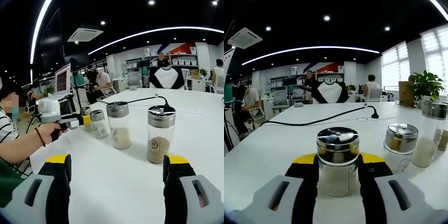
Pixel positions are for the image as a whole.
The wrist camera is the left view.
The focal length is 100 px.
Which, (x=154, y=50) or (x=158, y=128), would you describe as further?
(x=154, y=50)

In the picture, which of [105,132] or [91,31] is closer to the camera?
[105,132]

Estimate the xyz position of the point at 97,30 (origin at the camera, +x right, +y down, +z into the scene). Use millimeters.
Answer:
(-464, -2446, 2172)

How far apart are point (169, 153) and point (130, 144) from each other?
11.1 centimetres

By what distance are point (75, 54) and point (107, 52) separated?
4.543 m

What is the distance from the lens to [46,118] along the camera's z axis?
0.817 ft

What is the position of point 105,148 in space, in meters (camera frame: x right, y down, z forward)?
(-0.019, 0.105, 0.269)

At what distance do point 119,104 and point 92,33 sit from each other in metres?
3.286

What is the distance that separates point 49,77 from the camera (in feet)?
15.579

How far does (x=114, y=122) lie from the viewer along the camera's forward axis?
0.227 meters

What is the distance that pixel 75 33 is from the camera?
79.28 inches

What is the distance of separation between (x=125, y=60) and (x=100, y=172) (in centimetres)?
592.4

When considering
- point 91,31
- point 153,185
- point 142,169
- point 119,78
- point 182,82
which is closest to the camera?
point 153,185

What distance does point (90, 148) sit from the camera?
274mm

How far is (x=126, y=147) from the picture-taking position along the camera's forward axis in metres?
0.252

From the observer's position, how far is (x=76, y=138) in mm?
340

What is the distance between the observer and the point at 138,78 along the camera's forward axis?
3.250 metres
